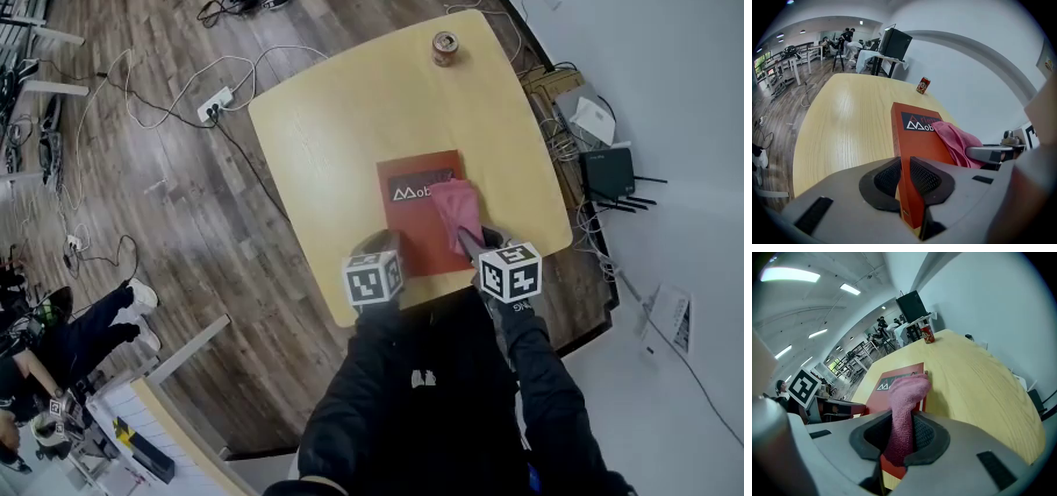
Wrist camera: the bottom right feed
The pink cloth at <906, 396> is at a depth of 10.5 centimeters.
The distance between the lens and the point at <882, 375> is 28.2 centimeters.
Subtracting the depth of the point at <925, 408> from that of the point at <919, 353> gives 18.1 centimeters.
The picture puts the point at <849, 314> at a depth of 283.1 centimeters.
Between the point at <945, 407> and the point at <873, 306>, the one lying at greater depth is the point at <873, 306>.
